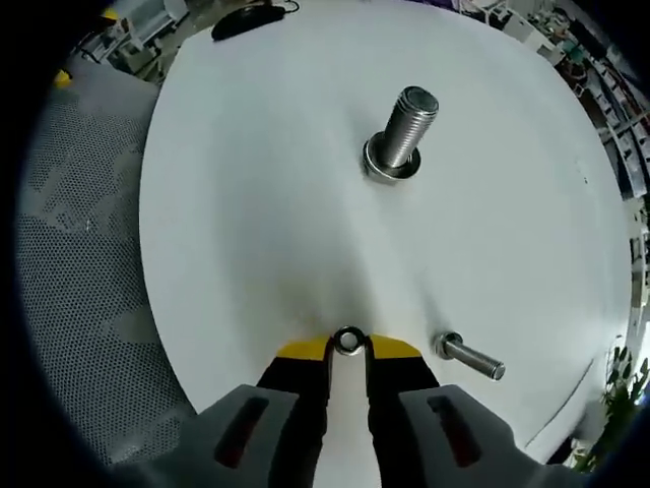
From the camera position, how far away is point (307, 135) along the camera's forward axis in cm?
14.0

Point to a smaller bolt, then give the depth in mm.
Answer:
[469, 357], 87 mm

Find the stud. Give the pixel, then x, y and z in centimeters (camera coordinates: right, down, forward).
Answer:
(402, 134), at (3.1, -5.3, 9.3)

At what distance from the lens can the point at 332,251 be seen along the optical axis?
129 mm

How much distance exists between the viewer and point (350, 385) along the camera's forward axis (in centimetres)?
11.8

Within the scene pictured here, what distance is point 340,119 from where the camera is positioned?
143 mm

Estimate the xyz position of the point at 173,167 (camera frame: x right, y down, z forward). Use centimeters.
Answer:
(-14.1, -6.4, 13.3)

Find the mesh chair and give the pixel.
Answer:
(81, 264)

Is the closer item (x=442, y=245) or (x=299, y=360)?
(x=299, y=360)

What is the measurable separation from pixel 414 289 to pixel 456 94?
0.651 feet

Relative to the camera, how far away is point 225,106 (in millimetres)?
143

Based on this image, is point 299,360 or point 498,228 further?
point 498,228

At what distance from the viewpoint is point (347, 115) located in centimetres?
14.4

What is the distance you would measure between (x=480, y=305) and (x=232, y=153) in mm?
217

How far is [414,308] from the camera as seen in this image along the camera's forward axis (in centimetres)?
12.7

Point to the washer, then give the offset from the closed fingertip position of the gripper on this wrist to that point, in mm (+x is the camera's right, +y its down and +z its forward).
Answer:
(348, 341), offset (-6, 5, -6)

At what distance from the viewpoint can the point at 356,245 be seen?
0.131 m

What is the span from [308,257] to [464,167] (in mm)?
138

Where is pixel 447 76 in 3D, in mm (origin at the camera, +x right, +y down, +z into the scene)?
(119, -184, 161)

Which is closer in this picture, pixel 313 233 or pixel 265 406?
pixel 265 406

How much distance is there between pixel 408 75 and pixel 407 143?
0.430 ft
